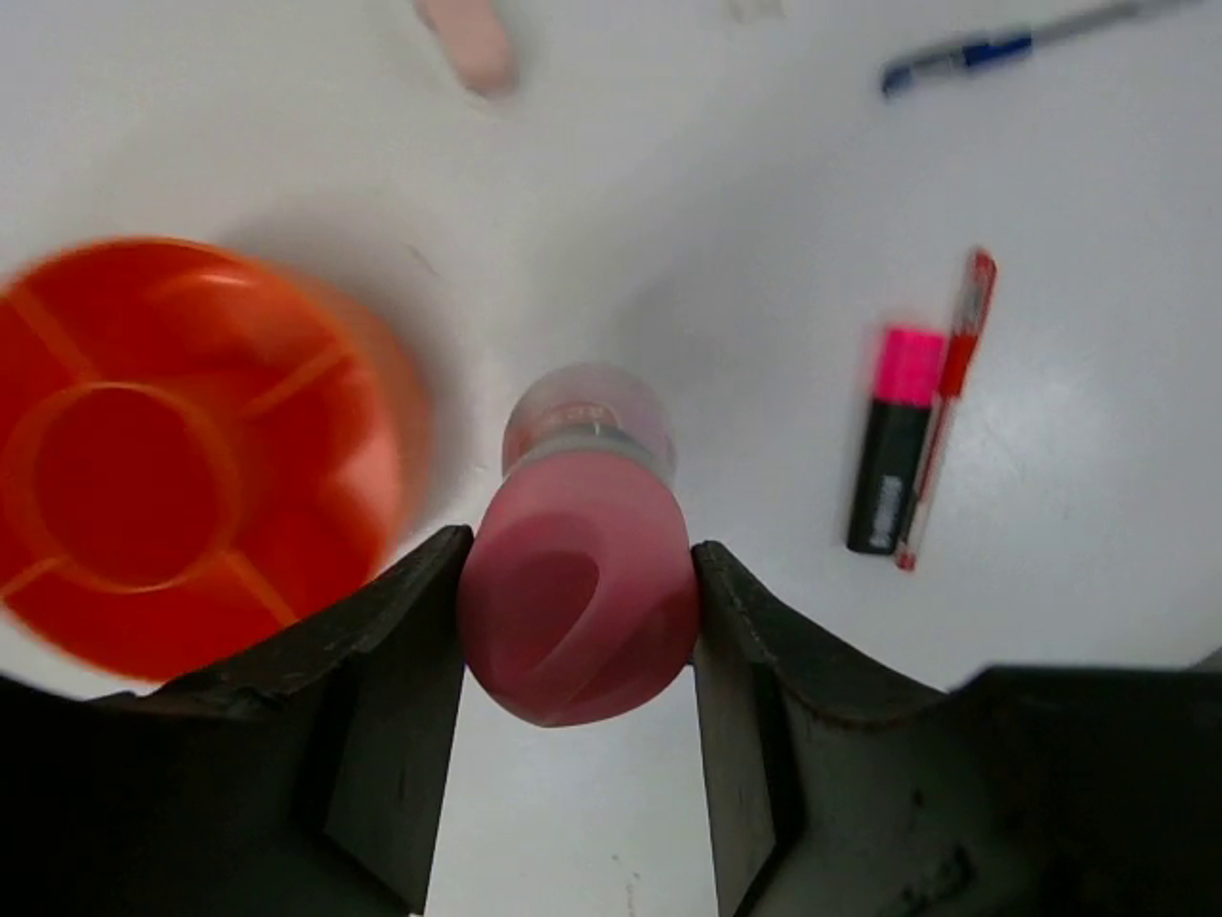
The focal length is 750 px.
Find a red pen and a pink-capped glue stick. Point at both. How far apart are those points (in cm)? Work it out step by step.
Red pen: pixel (982, 268), depth ≈ 33.4 cm
Pink-capped glue stick: pixel (579, 600), depth ≈ 12.8 cm
Gap in the image plane ≈ 20.5 cm
Depth gap = 33.4 − 12.8 = 20.6 cm
Straight-line distance = √(gap in the image plane² + depth gap²) = √(20.5² + 20.6²) = 29.1 cm
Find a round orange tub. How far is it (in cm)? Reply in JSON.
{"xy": [214, 421], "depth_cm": 22.2}
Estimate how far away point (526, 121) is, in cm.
31.7
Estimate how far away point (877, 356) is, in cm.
34.3
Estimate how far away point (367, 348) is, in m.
0.25
